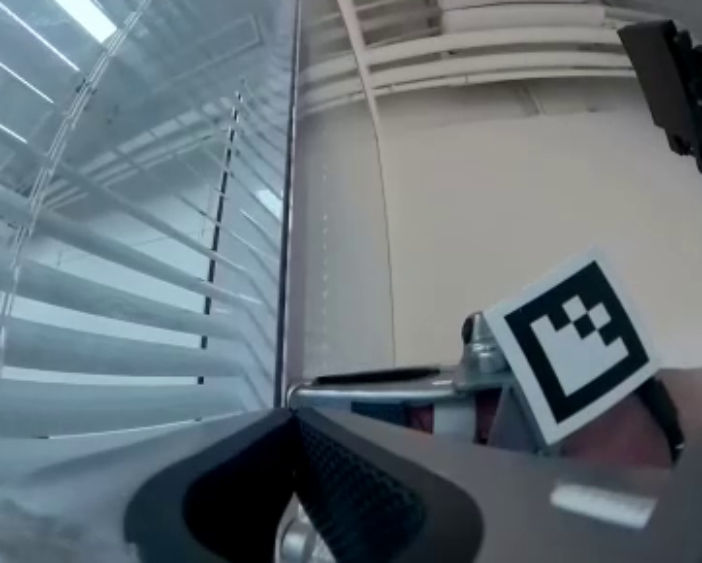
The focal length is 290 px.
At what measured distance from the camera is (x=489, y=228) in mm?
1646

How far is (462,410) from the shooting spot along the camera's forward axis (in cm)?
13.1

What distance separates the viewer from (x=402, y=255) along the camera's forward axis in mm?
1660

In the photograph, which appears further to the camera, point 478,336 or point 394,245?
point 394,245

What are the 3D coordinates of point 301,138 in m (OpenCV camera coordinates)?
(-0.043, -0.135, 0.254)

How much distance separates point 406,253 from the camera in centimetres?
166.2

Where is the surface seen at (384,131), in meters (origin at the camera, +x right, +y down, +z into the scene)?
(0.268, -1.041, 1.920)

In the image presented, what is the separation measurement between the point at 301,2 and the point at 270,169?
1.094 feet

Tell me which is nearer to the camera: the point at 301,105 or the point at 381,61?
the point at 301,105

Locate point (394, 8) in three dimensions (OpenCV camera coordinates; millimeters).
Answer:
(382, -1768, 1501)

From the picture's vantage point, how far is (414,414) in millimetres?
139

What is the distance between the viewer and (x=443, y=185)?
175.5cm

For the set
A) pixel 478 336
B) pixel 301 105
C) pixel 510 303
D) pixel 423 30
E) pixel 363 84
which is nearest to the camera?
pixel 510 303

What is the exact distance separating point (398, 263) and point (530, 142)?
4.088ft

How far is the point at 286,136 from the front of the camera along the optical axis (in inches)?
9.21

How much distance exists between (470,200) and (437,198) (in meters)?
0.196

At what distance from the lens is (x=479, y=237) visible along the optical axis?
64.48 inches

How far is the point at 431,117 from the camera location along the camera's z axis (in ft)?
6.262

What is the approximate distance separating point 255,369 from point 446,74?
6.457 ft

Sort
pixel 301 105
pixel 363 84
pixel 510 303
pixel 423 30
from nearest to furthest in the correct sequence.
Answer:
pixel 510 303
pixel 301 105
pixel 363 84
pixel 423 30

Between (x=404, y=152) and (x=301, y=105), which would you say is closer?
(x=301, y=105)

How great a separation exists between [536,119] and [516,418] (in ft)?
7.877

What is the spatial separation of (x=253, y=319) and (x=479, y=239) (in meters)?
1.663
